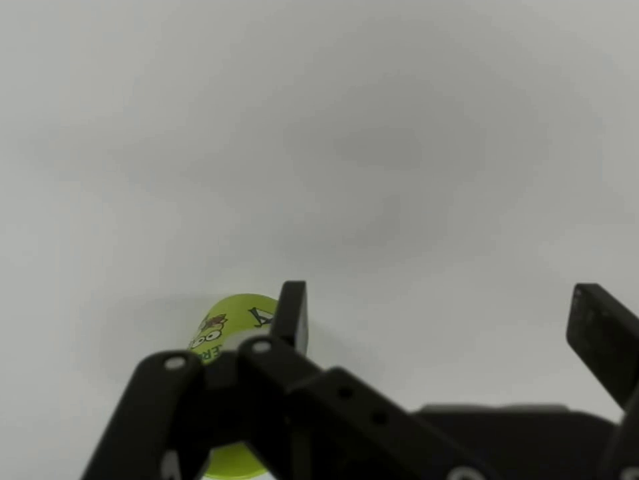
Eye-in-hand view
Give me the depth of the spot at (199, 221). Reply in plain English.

Approximately 35.1 centimeters.

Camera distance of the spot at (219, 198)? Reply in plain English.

The spot at (219, 198) sits about 34.2 centimeters away.

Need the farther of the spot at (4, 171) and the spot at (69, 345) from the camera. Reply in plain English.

That would be the spot at (69, 345).

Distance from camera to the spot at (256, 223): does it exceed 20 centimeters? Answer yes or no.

yes

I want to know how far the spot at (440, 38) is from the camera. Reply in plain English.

Roughly 28.0 centimeters from the viewpoint.

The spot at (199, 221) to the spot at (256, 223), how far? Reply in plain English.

roughly 4.1 centimeters

